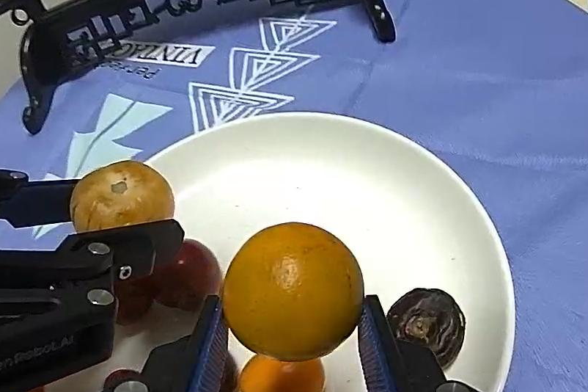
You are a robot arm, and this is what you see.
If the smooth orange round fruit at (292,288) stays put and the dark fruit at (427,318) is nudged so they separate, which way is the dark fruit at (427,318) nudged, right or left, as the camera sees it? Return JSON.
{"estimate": "right"}
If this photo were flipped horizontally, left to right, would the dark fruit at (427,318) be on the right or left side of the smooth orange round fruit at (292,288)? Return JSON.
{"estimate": "left"}
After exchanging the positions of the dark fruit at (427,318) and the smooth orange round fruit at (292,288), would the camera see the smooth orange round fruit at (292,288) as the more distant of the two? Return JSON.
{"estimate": "yes"}
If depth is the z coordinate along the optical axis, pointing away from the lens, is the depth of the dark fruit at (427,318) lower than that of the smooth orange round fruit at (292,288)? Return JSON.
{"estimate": "no"}
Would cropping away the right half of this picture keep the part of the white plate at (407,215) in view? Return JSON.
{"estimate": "no"}
